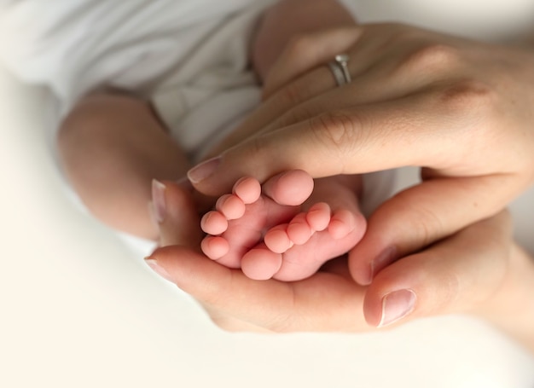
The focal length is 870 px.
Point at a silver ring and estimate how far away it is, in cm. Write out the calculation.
Location: (340, 69)
Edge pixels: (339, 55), (343, 84)
Apparent size = √((343 - 339)² + (84 - 55)²) = 29 px
Real size ≈ 1.1 cm
Distance from the camera = focal length · real size / apparent size = 870 · 1.1 / 29 = 33.0 cm
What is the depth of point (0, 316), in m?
0.416
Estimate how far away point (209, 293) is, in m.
0.272
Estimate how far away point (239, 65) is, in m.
0.389
